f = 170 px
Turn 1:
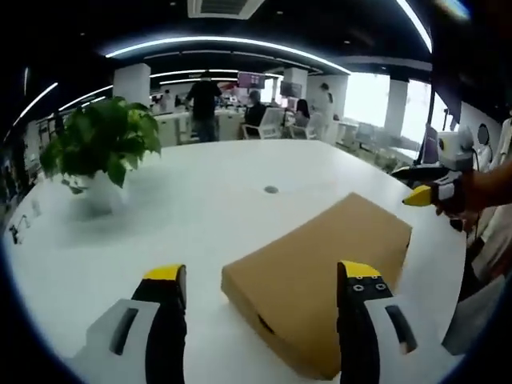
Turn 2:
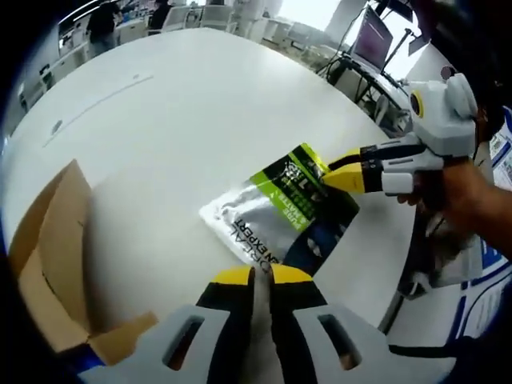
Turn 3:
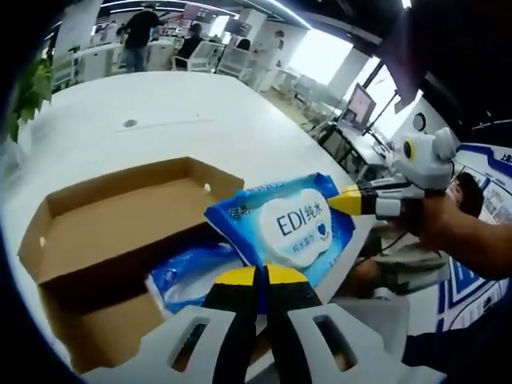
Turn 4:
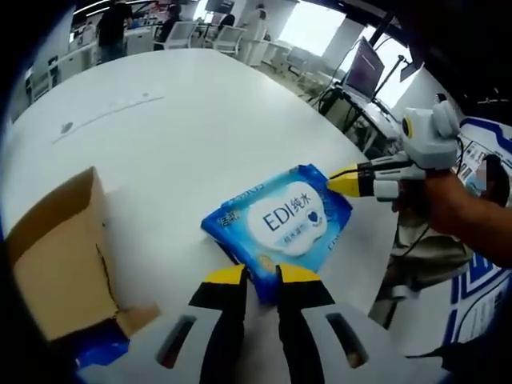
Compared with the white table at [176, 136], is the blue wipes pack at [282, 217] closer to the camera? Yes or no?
Yes
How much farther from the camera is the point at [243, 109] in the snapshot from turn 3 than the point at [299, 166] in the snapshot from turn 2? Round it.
0.43 meters
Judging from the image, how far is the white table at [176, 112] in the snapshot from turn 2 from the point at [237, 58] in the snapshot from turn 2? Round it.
0.28 meters
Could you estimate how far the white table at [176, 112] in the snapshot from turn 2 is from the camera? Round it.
0.20 meters
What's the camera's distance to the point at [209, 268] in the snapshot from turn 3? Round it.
0.18 meters
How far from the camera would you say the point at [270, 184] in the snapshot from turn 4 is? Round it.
0.20 meters
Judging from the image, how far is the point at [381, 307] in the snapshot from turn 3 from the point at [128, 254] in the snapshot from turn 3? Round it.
0.36 meters
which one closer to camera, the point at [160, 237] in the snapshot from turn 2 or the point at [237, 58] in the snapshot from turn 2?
The point at [160, 237] in the snapshot from turn 2
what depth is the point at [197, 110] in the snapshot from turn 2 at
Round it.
0.21 meters
